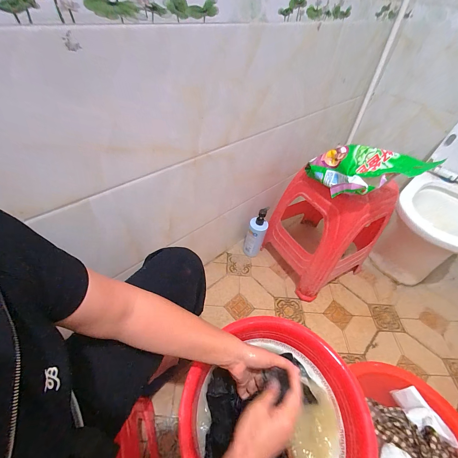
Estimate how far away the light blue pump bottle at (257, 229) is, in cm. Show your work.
Edges: (265, 207), (250, 257)
Actual size ≈ 23.9 cm
Apparent size = √((265 - 250)² + (257 - 207)²) = 52 px
Focal length ≈ 240 px
Distance = focal length · actual size / apparent size = 240 · 23.9 / 52 = 110.3 cm
